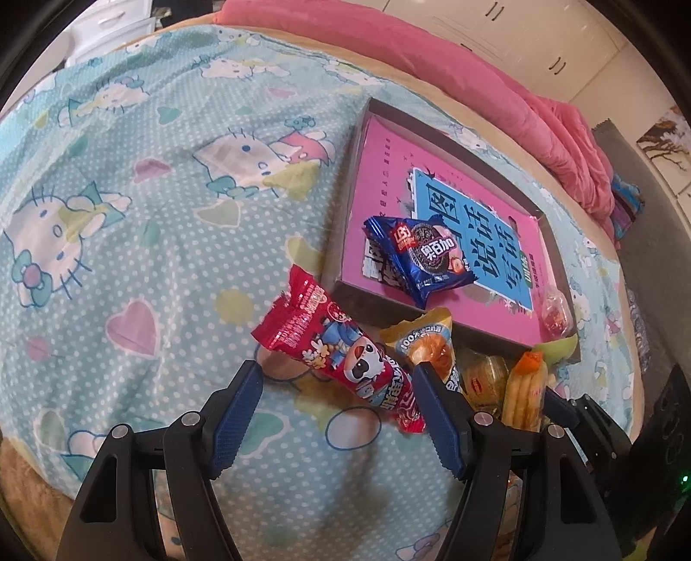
Check whether the distance from the camera to point [510, 342] is below 9.9 inches. (Y/N)
Y
Point [440, 358] from point [415, 177], distance, in inches? Tell me briefly.
~7.1 inches
Okay, point [415, 177] versus point [133, 207]: which one's closer to the camera? Answer in a sentence.
That's point [133, 207].
Which is farther away in this picture, point [440, 358] or point [239, 414]? Answer in a sentence.
I think point [440, 358].
what depth is point [275, 138] at
(Unit: inches) Tell me briefly.
Roughly 7.5 inches.
